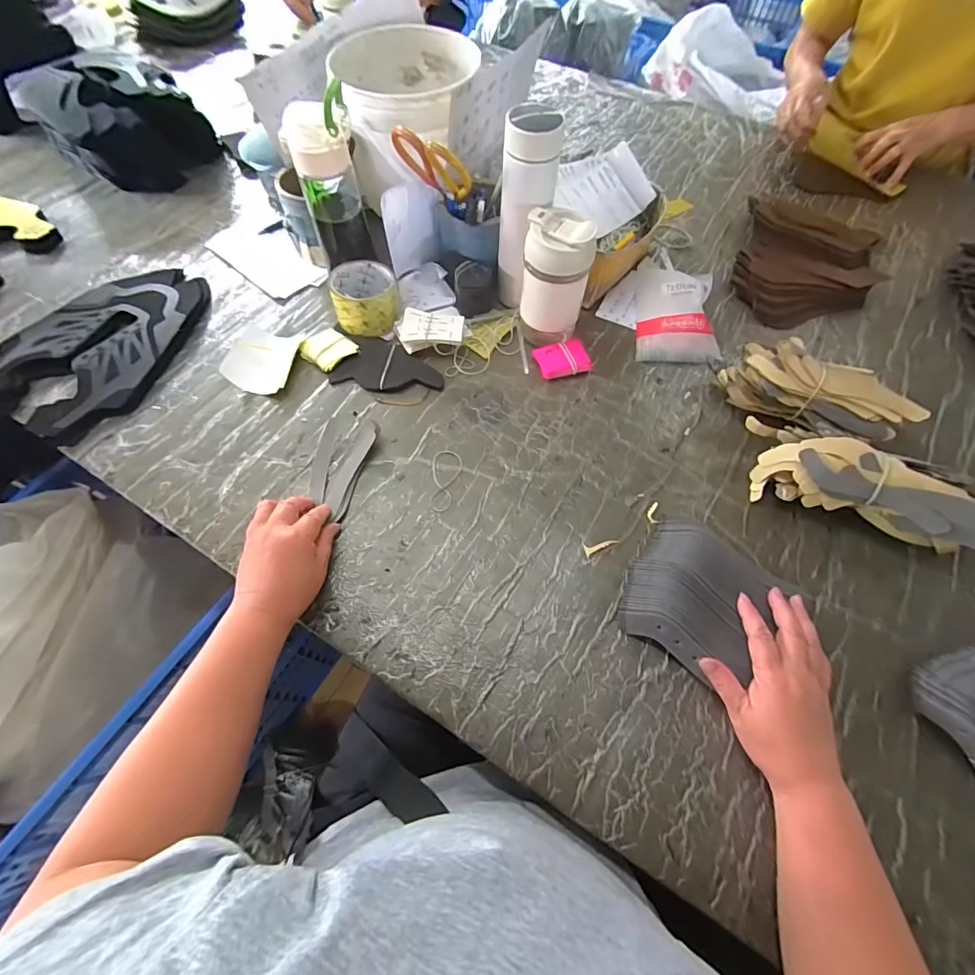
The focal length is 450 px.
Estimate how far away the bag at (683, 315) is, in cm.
65.0
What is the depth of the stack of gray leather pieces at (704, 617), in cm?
45.3
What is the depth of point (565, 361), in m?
0.603
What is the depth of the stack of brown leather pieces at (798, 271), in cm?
71.3
